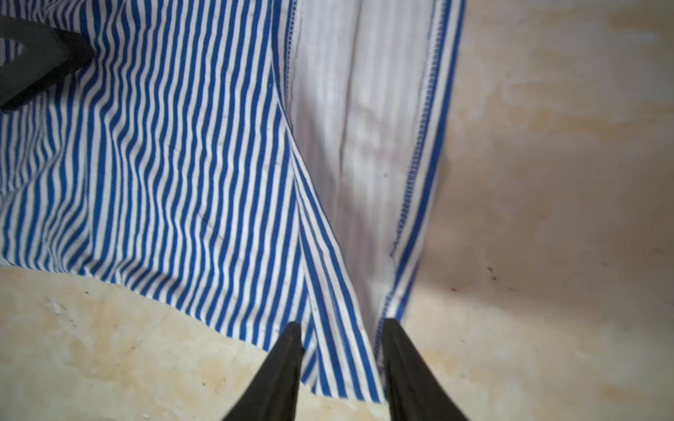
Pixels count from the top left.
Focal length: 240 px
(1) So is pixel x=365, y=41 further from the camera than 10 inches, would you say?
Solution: No
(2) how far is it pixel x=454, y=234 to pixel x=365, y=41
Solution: Somewhere around 4.9 inches.
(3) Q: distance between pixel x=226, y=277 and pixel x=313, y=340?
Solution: Approximately 3.0 inches.
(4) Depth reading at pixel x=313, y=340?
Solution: That's 6.3 inches.
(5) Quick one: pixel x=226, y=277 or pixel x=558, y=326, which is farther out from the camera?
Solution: Pixel x=226, y=277.
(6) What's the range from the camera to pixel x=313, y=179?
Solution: That's 6.2 inches.
